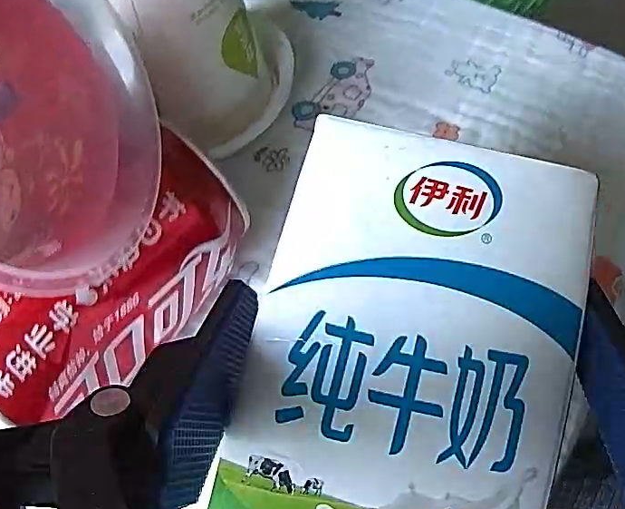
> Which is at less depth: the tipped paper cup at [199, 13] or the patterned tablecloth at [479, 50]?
the tipped paper cup
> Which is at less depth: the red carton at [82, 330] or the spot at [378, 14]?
the red carton at [82, 330]
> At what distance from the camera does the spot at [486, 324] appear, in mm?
101mm
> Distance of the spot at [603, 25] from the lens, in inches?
53.9in
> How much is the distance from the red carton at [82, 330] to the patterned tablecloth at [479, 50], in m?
0.228m
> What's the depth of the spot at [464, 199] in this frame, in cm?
11.2cm
